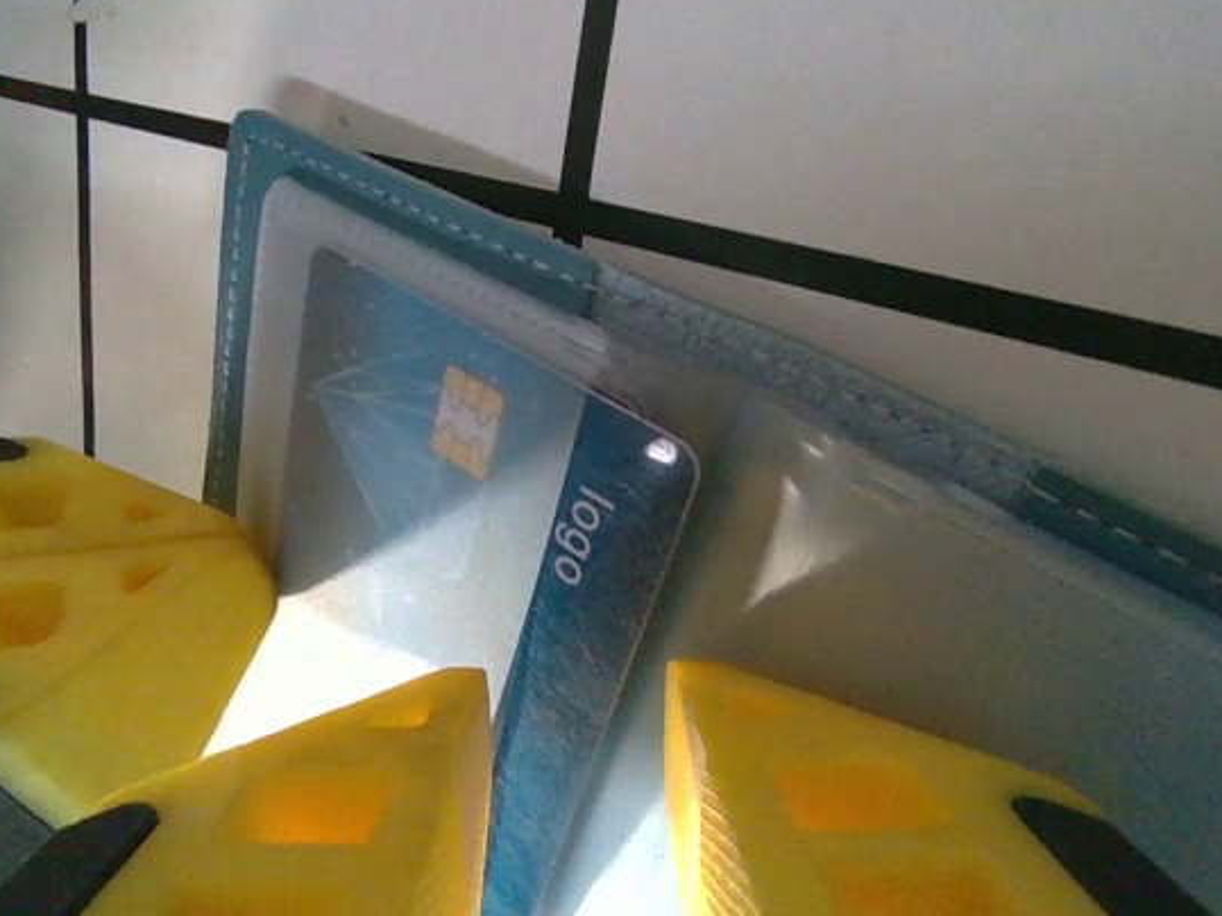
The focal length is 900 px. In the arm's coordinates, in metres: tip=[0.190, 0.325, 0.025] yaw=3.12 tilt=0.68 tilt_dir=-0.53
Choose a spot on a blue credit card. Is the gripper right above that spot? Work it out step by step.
Blue credit card: at (481, 513)
Going straight down, the gripper lands at: (589, 700)
Error right in the picture ≈ -0.013 m
Error up in the picture ≈ 0.019 m
Picture right, in the arm's axes = (cos(yaw), sin(yaw)) = (cos(3.12), sin(3.12)) = (-1.000, 0.022)
Picture up, in the arm's axes = (-sin(yaw), cos(yaw)) = (-0.022, -1.000)
Move = error right × picture right + error up × picture up = -0.013 × (-1.000, 0.022) + 0.019 × (-0.022, -1.000) = (0.013, -0.019) m
Goal = tip + move = (0.190, 0.325) + (0.013, -0.019) = (0.203, 0.306) m
Length of the move = √(0.013² + (-0.019)²) = 0.023 m
Lined up (within 0.02 m)? 0.023 ≥ 0.02, so no
